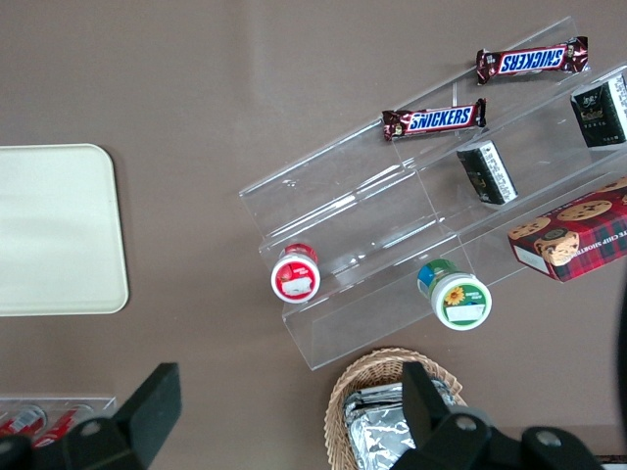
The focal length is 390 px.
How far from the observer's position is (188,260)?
23.07 inches

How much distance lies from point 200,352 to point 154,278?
13.7 centimetres

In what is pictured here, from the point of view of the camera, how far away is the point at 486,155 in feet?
1.384

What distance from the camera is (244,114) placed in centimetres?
54.7

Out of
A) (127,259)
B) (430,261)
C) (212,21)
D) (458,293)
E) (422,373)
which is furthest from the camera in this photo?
(127,259)

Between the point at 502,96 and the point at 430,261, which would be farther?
the point at 502,96

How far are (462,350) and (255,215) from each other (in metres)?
0.383

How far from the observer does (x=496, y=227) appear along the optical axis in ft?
1.792

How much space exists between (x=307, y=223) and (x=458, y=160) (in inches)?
9.04

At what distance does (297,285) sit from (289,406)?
0.319 m

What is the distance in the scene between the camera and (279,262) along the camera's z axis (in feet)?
1.331

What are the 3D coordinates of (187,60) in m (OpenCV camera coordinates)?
(-0.180, -0.235, 0.534)

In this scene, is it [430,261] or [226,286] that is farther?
[226,286]

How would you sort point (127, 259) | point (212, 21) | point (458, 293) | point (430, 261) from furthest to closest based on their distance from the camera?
point (127, 259), point (212, 21), point (430, 261), point (458, 293)

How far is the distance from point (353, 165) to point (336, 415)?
1.247 feet

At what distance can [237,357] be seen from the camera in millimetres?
614

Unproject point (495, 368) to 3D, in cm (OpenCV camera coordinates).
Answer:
(27.7, 21.6, 61.6)

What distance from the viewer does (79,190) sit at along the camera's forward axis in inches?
22.46

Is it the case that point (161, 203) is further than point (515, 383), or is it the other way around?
point (515, 383)

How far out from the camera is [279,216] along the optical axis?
572 millimetres

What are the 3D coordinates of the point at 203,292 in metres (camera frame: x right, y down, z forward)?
(-0.178, 0.092, 0.595)

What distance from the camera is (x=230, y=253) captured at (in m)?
0.583

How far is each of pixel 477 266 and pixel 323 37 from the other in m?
0.367
